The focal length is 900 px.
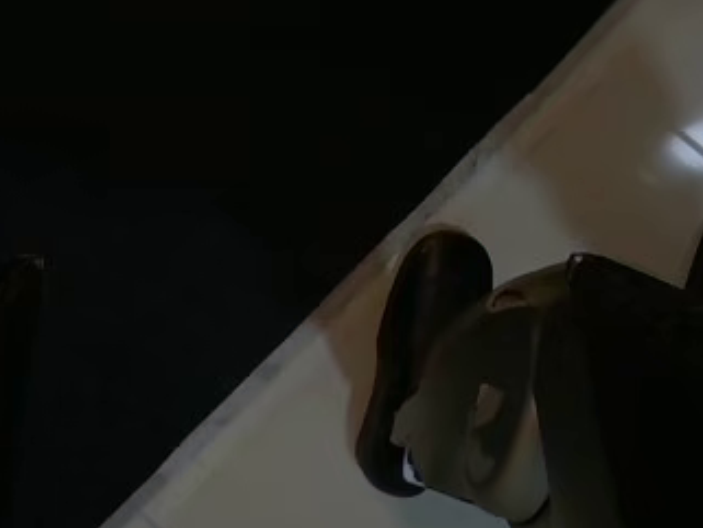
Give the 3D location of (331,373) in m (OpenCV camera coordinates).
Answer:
(-0.016, 0.082, 0.682)

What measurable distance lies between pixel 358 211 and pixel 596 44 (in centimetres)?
20.6

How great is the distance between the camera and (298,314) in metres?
0.668

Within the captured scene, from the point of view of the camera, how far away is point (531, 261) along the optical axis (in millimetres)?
670

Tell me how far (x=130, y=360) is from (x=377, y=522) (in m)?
0.227

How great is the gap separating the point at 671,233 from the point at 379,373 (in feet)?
0.769

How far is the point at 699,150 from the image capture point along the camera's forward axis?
0.665 m

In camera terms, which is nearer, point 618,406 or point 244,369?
point 618,406

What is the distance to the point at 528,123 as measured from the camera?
0.653 metres

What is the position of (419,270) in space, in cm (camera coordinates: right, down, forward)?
(4.8, 0.4, 65.7)

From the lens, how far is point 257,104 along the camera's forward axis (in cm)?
62.9

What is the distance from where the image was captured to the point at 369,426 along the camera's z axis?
0.689 metres

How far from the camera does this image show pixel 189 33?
2.011ft

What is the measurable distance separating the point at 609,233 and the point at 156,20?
1.182 feet

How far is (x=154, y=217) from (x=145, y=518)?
236 millimetres

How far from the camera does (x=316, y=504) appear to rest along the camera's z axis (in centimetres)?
70.0

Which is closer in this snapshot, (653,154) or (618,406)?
(618,406)

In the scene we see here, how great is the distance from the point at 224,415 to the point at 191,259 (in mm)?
123

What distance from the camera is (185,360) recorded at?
66.8 cm

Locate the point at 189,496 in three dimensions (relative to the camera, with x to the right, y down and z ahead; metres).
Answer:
(-0.125, 0.178, 0.690)
